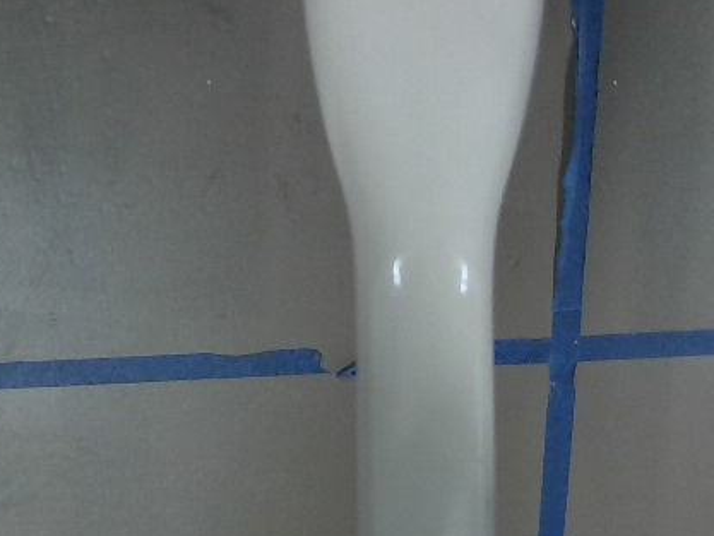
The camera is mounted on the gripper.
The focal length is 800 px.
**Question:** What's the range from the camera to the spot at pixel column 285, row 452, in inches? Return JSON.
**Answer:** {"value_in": 11.1}

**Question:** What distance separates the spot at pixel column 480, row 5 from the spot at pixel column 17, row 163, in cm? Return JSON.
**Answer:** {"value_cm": 16.5}

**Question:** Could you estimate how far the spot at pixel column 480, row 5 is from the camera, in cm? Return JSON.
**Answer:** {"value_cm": 13.5}

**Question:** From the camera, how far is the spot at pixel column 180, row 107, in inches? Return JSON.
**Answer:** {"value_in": 9.4}

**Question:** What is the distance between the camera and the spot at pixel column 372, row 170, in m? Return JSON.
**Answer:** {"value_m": 0.137}

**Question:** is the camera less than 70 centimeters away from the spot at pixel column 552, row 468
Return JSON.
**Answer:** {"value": true}

